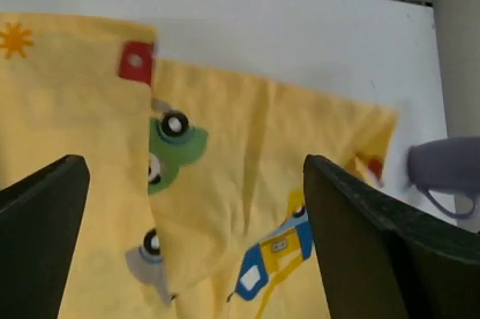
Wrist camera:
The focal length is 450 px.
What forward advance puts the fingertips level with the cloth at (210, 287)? 3.2 centimeters along the approach axis.
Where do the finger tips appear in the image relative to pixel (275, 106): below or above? The finger tips appear below pixel (275, 106) in the image.
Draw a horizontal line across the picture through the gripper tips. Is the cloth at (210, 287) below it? Yes.
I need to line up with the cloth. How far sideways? 0.7 centimeters right.
